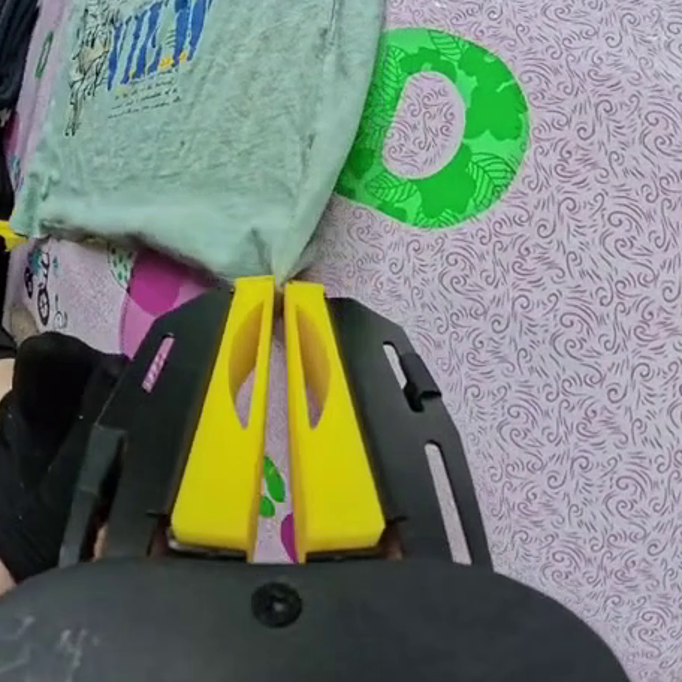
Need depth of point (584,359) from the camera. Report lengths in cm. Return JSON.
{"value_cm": 10.7}

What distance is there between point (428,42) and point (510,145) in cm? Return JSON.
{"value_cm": 4.8}

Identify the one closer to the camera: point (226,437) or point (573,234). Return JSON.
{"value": "point (226,437)"}

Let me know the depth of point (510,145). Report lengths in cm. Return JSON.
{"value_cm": 11.2}

